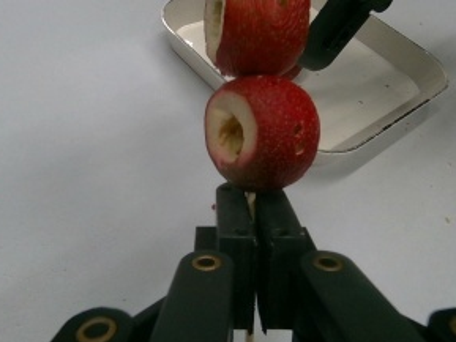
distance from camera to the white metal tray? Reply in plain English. The camera's distance to the white metal tray comes out to 0.235m.
